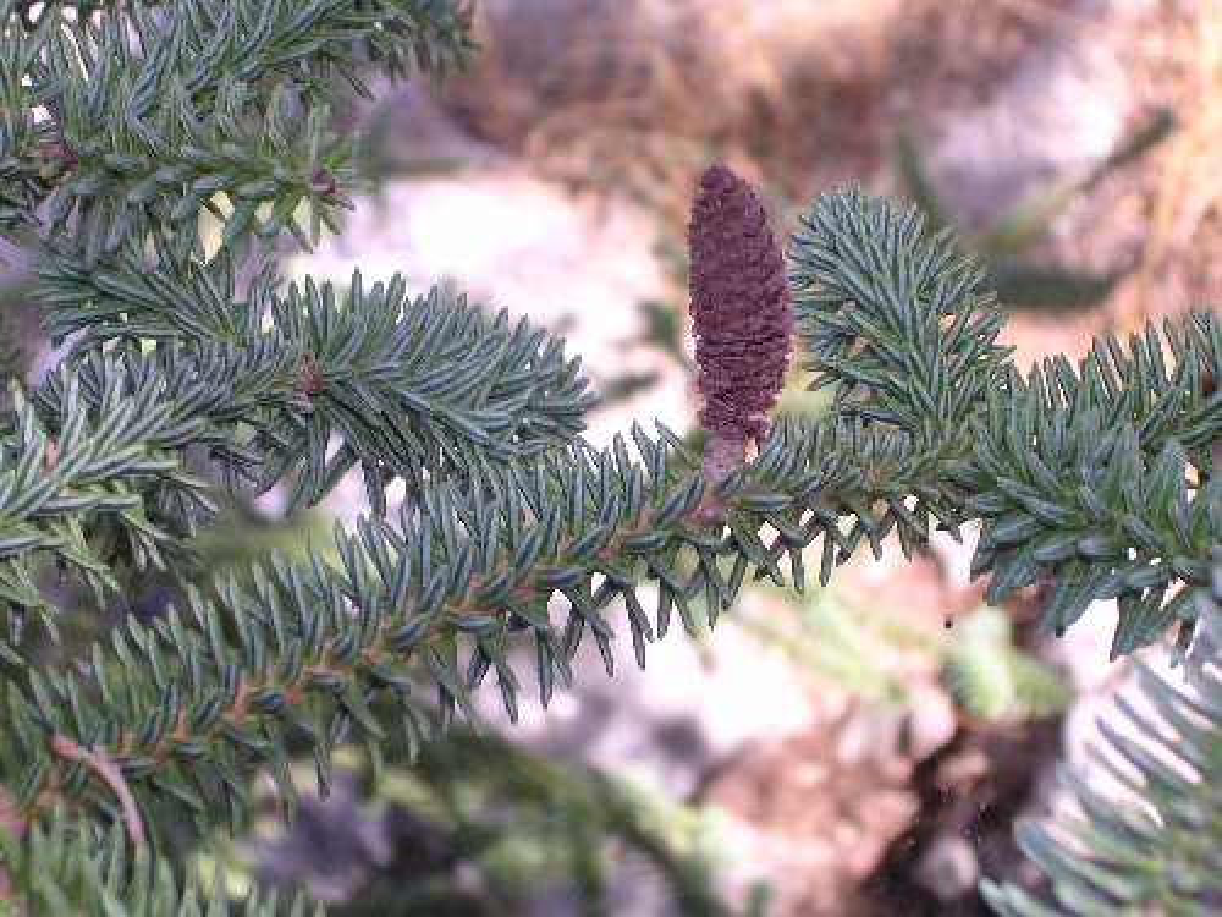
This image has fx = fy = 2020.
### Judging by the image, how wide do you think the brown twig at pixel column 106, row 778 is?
About 0.1 inches

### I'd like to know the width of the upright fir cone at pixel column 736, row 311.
About 0.7 inches

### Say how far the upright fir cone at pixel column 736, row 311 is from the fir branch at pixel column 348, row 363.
About 2.9 inches

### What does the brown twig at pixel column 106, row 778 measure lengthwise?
About 0.8 inches

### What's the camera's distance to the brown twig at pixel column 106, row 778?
About 12.0 inches

